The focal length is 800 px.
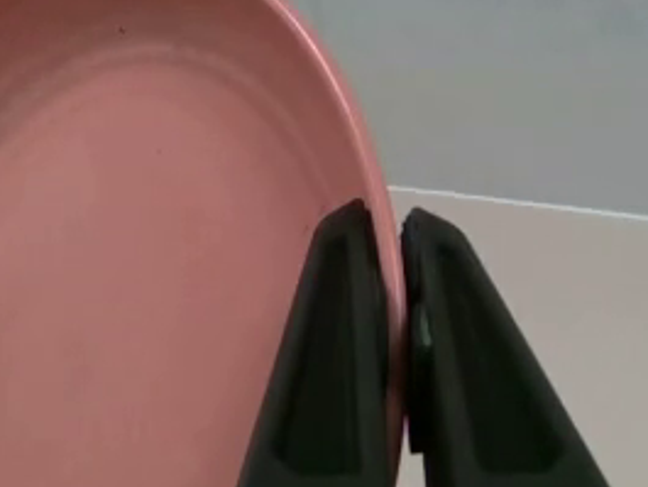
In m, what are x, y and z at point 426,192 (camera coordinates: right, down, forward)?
(0.104, -0.052, 0.827)

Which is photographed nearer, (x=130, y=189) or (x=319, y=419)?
(x=319, y=419)

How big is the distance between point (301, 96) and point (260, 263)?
0.030 meters

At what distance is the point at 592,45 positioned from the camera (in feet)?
2.208

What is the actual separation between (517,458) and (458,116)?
72.2cm

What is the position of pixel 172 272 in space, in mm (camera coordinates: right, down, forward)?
(-29, 6, 154)

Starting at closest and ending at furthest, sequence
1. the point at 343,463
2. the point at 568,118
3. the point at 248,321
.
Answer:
the point at 343,463 → the point at 248,321 → the point at 568,118

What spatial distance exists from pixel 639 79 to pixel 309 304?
645mm

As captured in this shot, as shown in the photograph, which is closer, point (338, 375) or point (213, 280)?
point (338, 375)

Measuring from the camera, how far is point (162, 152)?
0.157m

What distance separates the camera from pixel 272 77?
14.0 centimetres

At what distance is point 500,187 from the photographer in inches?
31.31

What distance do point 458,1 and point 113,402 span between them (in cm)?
63.1

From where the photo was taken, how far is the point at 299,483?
76 millimetres

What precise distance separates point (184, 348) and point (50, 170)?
5.3 cm

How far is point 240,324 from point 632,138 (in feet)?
2.077

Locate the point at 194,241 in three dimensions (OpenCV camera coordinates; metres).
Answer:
(-0.025, 0.000, 0.151)

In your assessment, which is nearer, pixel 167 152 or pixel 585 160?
pixel 167 152

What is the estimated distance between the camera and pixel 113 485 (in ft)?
0.504

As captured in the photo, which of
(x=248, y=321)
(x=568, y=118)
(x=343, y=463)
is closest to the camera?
(x=343, y=463)

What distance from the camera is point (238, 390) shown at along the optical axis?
0.464 feet

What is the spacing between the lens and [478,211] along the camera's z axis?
77.7 cm

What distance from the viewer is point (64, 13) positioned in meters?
0.161
